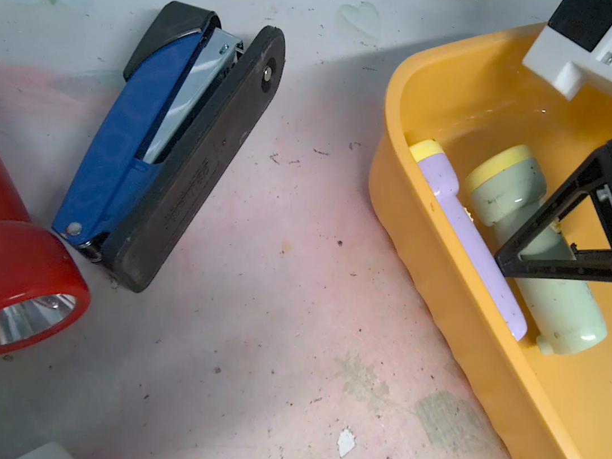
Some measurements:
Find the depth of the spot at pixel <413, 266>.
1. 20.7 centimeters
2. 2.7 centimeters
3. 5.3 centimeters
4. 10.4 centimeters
1. 20.7 centimeters
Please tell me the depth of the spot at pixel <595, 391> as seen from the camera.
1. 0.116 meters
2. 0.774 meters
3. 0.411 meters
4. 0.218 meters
4. 0.218 meters
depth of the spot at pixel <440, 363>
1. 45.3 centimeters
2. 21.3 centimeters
2. 21.3 centimeters
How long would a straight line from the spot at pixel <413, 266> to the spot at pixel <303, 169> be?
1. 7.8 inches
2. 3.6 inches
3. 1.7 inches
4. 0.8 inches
2. 3.6 inches
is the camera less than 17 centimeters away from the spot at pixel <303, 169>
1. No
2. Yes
1. No
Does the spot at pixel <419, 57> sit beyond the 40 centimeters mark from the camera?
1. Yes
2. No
2. No
